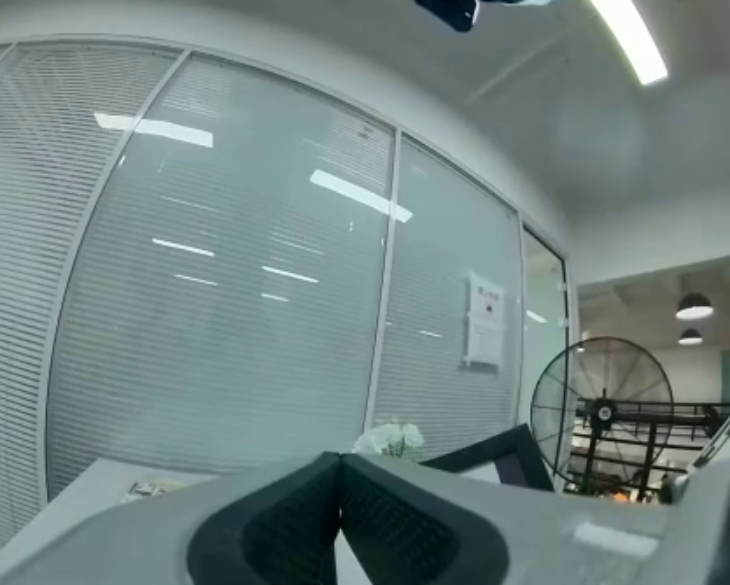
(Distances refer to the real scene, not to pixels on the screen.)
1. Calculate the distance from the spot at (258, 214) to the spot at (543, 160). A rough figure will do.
Best guess: 272 cm.
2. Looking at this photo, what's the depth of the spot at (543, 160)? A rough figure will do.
I'd estimate 226 cm.
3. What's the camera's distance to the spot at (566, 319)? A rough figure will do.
It's roughly 212 cm from the lens.
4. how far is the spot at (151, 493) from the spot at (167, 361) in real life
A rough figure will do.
Close to 38 cm.
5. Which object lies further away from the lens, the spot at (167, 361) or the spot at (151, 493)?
The spot at (167, 361), by depth.
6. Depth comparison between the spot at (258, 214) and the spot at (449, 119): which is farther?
The farther one is the spot at (449, 119).
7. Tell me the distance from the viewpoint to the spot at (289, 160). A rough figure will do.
Maybe 97 cm.
